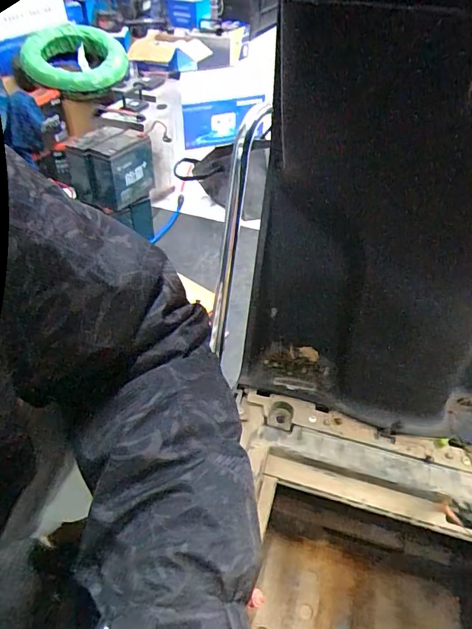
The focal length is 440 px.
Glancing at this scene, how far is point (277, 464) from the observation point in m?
0.527

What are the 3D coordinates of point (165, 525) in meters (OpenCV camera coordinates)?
(-0.042, 0.127, 0.262)

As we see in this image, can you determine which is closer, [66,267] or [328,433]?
[66,267]

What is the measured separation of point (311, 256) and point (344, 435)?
0.777 feet

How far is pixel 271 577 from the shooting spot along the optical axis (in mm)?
571

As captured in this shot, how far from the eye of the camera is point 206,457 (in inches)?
11.46

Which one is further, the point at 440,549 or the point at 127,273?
the point at 440,549

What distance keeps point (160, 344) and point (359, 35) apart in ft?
0.987

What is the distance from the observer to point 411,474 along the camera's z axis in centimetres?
51.1

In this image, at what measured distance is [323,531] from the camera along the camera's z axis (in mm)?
576

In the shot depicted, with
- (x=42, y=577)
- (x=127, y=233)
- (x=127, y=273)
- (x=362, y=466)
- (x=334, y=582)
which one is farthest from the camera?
(x=42, y=577)

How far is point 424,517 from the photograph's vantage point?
0.493 metres

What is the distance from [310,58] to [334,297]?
0.935ft

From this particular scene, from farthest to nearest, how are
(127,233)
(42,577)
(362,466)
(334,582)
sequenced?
(42,577), (334,582), (362,466), (127,233)

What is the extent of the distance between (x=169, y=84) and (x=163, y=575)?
1686 millimetres

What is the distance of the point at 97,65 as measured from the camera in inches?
62.36

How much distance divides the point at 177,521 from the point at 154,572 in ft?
0.094

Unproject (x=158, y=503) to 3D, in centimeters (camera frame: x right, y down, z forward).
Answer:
(-4.8, 11.7, 26.9)

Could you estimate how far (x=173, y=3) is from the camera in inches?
87.59

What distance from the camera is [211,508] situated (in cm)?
26.7

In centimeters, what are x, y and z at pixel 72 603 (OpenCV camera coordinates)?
(-26.5, 46.9, 70.7)

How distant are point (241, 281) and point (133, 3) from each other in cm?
166.3

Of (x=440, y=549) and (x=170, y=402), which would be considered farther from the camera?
(x=440, y=549)
